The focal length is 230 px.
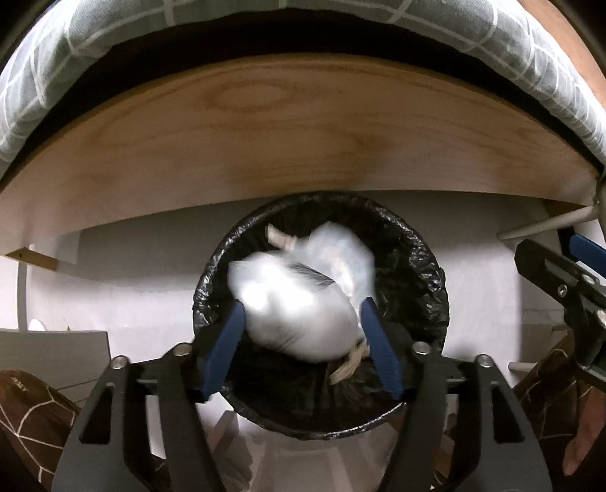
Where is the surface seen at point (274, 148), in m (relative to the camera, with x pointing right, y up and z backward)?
(-0.022, 0.081, -0.176)

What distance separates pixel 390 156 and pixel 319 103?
9.7 centimetres

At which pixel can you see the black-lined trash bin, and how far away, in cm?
(417,265), 24.1 cm

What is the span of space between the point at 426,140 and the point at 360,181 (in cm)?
8.9

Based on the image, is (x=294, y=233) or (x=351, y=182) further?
(x=294, y=233)

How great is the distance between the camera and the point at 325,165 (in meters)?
0.206

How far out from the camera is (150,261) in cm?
48.5

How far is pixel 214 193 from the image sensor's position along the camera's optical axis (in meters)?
0.232

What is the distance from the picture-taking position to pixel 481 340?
473 mm

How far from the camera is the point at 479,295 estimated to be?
49.8 cm

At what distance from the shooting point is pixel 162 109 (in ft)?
0.363

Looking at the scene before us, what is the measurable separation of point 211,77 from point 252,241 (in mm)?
186

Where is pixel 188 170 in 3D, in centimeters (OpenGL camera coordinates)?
(-10.0, 7.0, -18.3)

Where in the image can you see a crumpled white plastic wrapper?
(299, 299)

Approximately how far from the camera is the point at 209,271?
0.760 ft

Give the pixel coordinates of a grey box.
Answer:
[53,356]

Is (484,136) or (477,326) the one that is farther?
(477,326)

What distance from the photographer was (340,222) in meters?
0.288

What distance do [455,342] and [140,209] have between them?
701mm

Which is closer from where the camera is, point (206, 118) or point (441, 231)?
point (206, 118)
